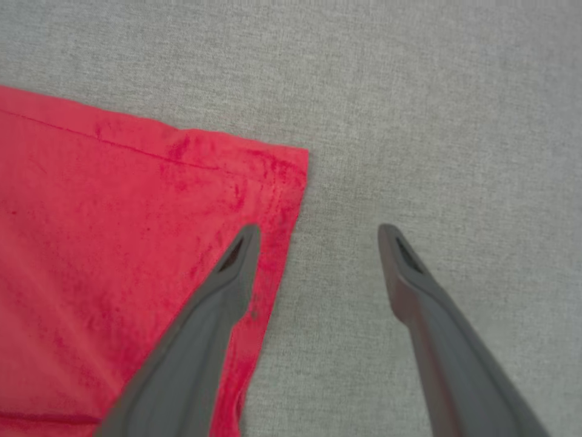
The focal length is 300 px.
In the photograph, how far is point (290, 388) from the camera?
0.16 metres

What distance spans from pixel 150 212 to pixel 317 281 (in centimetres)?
9.5

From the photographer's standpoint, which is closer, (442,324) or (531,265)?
(442,324)

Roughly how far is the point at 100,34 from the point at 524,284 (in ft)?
0.93

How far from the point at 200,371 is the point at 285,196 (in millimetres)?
106

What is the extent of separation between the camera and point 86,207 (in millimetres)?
158

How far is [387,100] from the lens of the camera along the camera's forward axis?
167 millimetres

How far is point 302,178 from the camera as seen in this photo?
0.16m

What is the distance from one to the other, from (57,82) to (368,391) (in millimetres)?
241

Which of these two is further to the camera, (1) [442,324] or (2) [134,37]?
(2) [134,37]

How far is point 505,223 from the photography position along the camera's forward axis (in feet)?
0.55

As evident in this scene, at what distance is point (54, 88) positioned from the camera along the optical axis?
16.5 cm

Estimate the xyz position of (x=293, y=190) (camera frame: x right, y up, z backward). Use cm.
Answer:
(0.2, 1.5, -15.9)

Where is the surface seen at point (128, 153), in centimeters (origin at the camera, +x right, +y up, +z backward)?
(-8.4, 3.4, -16.0)

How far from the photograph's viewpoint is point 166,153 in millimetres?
159

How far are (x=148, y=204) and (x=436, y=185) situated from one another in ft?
0.52

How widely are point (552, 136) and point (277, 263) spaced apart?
0.19m

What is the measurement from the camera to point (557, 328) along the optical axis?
0.17 metres

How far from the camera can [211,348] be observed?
70 mm

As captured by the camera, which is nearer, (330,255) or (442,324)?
(442,324)

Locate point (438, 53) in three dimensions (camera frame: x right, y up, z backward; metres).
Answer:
(0.089, 0.100, -0.171)
